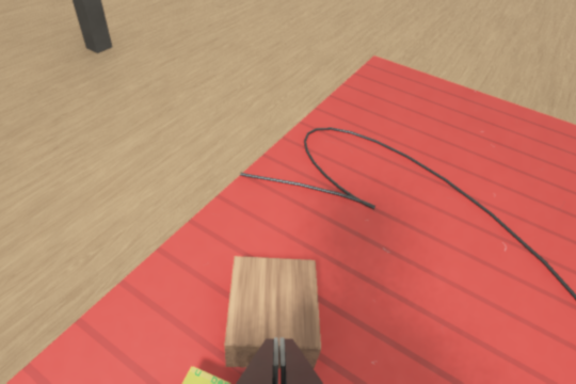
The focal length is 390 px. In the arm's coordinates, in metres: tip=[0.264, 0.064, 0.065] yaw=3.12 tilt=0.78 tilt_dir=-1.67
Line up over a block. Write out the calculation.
Block: pixel (272, 307)
Where the gripper would land if lowered vertically: below the image
Gap right in the image ~ 0.003 m
Gap up in the image ~ 0.062 m
Image right, in the arm's axes = (cos(yaw), sin(yaw)) = (cos(3.12), sin(3.12)) = (-1.000, 0.022)
Image up, in the arm's axes = (-sin(yaw), cos(yaw)) = (-0.022, -1.000)
Move = gap right * image right + gap up * image up = 0.003 * (-1.000, 0.022) + 0.062 * (-0.022, -1.000) = (-0.004, -0.062) m
New position = tip + move = (0.264, 0.064) + (-0.004, -0.062) = (0.260, 0.002) m
Distance to move = sqrt((-0.004)**2 + (-0.062)**2) = 0.062 m
Already lined up (within 0.02 m)? 0.062 >= 0.02, so no
